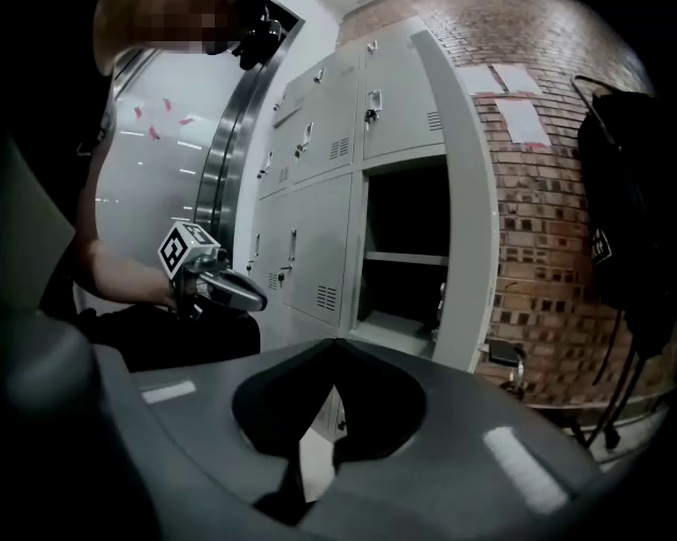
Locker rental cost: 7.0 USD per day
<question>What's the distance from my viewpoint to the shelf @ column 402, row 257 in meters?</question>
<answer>0.347</answer>
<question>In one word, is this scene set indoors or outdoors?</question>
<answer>Indoors</answer>
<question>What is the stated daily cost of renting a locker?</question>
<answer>The stated cost of renting a locker is 7.0 USD per day.</answer>
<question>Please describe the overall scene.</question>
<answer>A bank of light grey metal lockers with keys and latches stands in the middle of the view, and one compartment is open, showing a dark interior divided by a shelf. To the left, a person is partly visible beside a device bearing a cube with black and white markers, while a brick-patterned wall with sheets of paper and a black item hanging on it is on the right. Dark gripper parts occupy the foreground.</answer>
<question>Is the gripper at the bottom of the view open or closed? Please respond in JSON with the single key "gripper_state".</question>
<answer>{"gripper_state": "open"}</answer>
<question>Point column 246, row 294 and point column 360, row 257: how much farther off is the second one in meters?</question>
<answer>0.197</answer>
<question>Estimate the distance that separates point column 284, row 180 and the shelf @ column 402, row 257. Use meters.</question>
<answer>0.568</answer>
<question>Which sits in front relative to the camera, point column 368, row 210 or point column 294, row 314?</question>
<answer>point column 368, row 210</answer>
